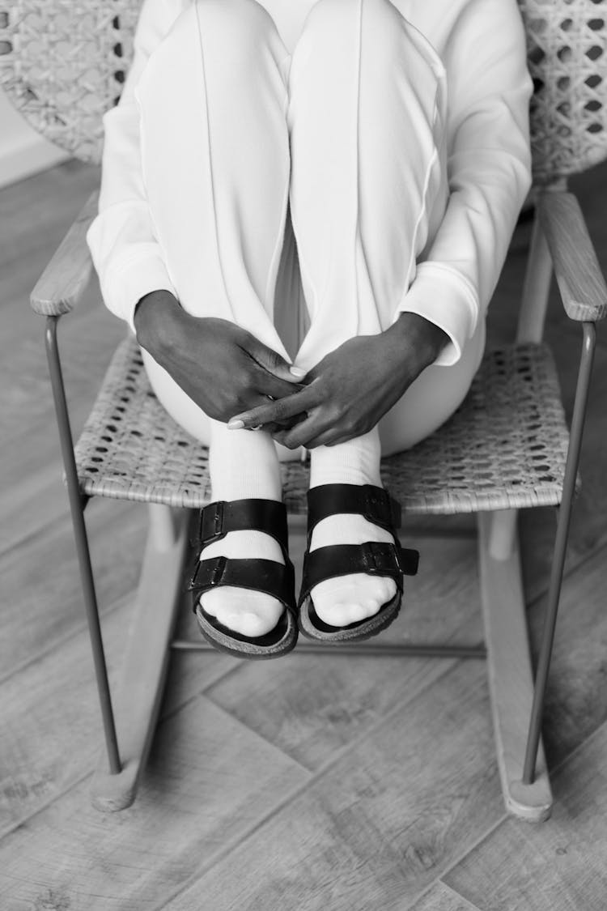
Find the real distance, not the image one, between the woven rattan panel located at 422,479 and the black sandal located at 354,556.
About 0.18 m.

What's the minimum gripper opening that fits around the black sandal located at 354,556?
Around 0.11 m across.

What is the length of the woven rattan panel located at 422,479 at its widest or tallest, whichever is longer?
Estimated 0.53 m.

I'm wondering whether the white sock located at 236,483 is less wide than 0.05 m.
nope

